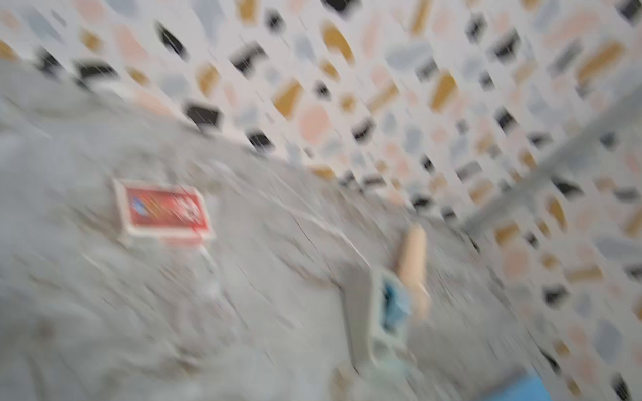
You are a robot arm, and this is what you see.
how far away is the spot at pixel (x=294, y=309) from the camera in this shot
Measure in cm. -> 36.5cm.
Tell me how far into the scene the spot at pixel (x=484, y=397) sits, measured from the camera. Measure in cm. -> 47.6cm.
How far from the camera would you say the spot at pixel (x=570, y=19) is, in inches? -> 24.1in.
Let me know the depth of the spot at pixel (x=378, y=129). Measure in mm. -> 623mm.
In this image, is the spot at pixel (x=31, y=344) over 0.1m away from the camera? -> Yep.
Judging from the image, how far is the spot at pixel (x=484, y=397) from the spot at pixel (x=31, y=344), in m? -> 0.520m.
